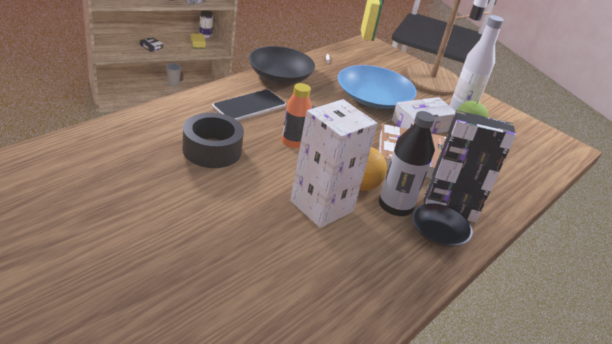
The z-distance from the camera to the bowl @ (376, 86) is 1.33 metres.
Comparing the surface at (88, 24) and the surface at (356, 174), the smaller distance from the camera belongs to the surface at (356, 174).
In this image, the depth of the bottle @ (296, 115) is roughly 1.04 metres.
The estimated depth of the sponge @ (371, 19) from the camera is 1.40 metres.
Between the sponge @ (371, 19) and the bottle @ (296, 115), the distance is 0.49 metres.
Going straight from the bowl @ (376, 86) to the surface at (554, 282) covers 1.41 metres.
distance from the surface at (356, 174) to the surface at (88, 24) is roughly 2.03 metres
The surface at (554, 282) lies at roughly 2.26 metres from the camera.
